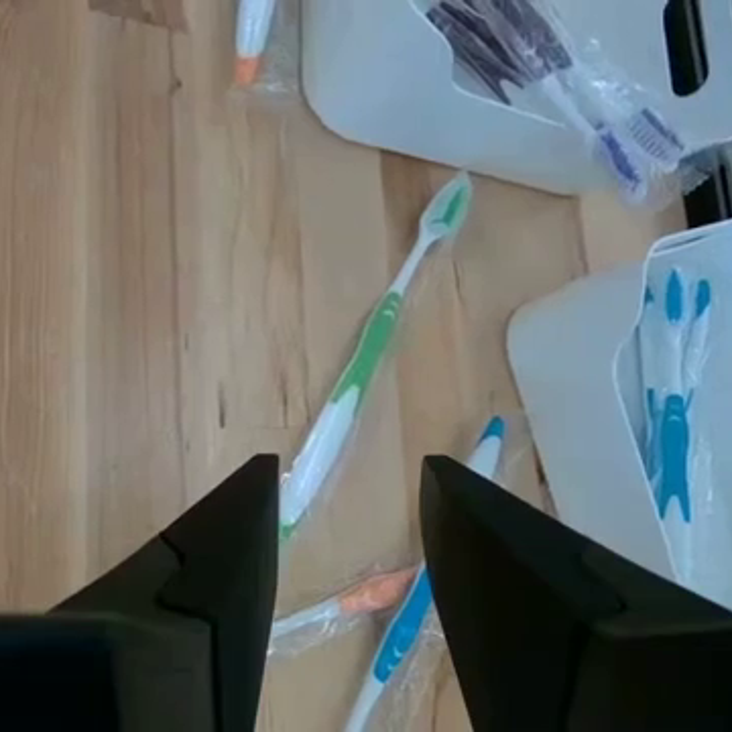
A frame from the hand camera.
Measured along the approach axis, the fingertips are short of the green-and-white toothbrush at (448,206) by 227 millimetres.
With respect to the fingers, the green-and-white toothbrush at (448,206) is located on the right.
